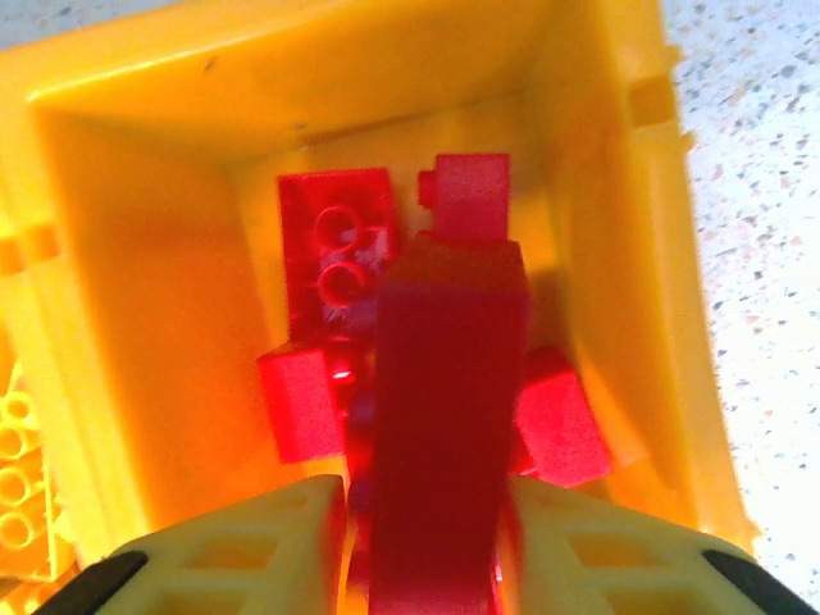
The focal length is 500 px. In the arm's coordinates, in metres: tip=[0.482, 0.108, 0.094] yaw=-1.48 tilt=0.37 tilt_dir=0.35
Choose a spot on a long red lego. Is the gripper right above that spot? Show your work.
Long red lego: at (442, 423)
Where the gripper would land: (419, 498)
Offset right in the image ≈ 0.005 m
Offset up in the image ≈ 0.022 m
Image right, in the arm's axes = (cos(yaw), sin(yaw)) = (cos(-1.48), sin(-1.48)) = (0.091, -0.996)
Image up, in the arm's axes = (-sin(yaw), cos(yaw)) = (0.996, 0.091)
Move = offset right * image right + offset up * image up = 0.005 * (0.091, -0.996) + 0.022 * (0.996, 0.091) = (0.022, -0.003) m
New position = tip + move = (0.482, 0.108) + (0.022, -0.003) = (0.504, 0.105) m
Distance to move = sqrt(0.022^2 + (-0.003)^2) = 0.022 m
Lined up (within 0.02 m)? 0.022 >= 0.02, so no
